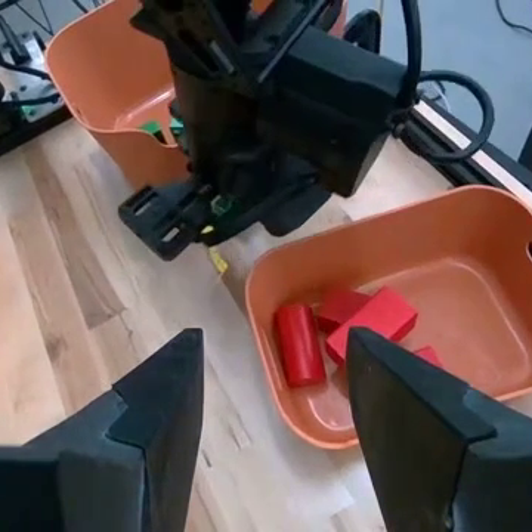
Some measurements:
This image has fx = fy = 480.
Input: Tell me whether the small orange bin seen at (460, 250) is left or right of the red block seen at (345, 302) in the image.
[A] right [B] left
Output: A
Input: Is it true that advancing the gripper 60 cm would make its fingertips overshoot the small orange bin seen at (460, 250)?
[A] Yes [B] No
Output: A
